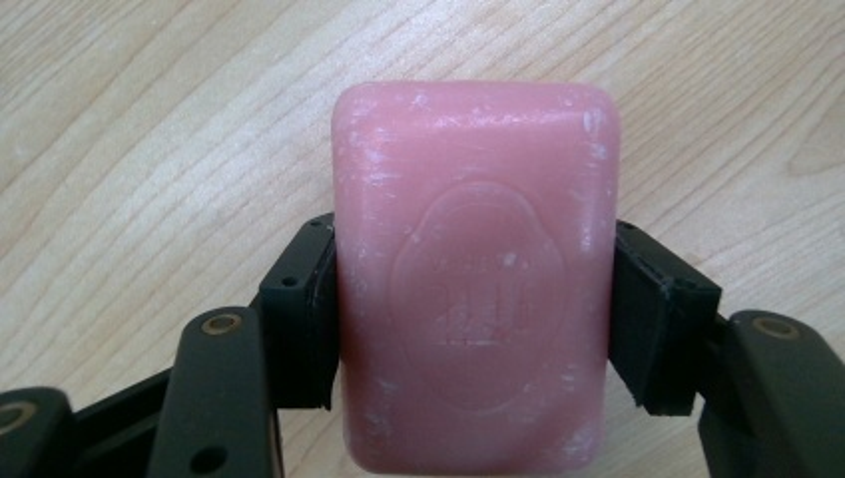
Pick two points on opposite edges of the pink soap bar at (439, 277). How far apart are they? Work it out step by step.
True span ≈ 4.6 cm
Opposite edges: (339, 277), (610, 277)
Span in pixels = 610 − 339 = 271 px
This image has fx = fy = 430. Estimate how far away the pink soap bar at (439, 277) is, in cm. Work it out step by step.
Distance from the camera = focal length × true span ÷ span in pixels = 430 × 4.6 ÷ 271 = 7.3 cm
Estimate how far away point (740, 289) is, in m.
0.12
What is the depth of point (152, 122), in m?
0.11
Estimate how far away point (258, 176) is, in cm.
11.5
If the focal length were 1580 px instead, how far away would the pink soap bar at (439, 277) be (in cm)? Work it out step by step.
Distance from the camera = focal length × true span ÷ span in pixels = 1580 × 4.6 ÷ 271 = 26.8 cm
